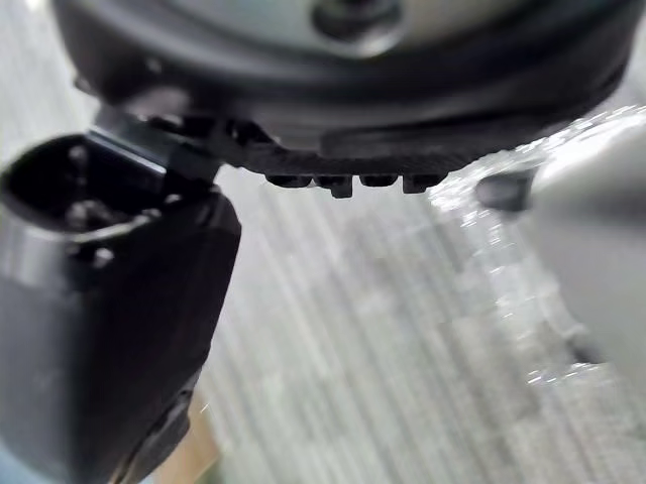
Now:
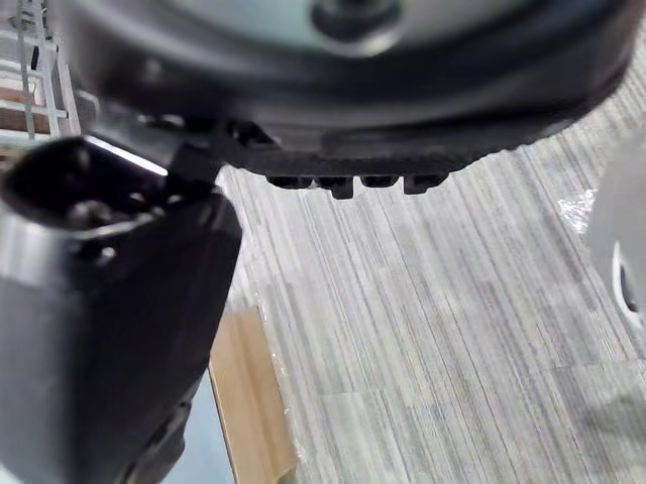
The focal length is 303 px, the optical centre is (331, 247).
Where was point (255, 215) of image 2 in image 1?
hidden
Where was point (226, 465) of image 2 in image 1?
hidden
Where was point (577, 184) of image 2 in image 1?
hidden
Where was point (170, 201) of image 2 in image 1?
on the gripper
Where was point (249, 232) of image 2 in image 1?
hidden
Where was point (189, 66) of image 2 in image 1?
on the gripper
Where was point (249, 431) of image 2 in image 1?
hidden
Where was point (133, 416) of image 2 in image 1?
on the gripper
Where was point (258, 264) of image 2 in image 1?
hidden
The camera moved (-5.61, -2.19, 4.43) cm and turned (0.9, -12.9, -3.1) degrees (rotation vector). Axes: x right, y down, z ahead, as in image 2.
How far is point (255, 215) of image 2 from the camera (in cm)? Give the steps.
In image 1: hidden, so can't triangulate
Estimated depth ≈ 105.3 cm
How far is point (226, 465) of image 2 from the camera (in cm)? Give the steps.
In image 1: hidden, so can't triangulate
Estimated depth ≈ 95.8 cm
